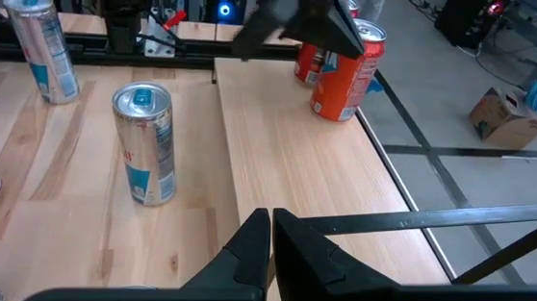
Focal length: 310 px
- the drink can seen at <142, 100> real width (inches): 1.8
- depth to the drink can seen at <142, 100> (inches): 11.0
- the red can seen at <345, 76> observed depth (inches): 15.1
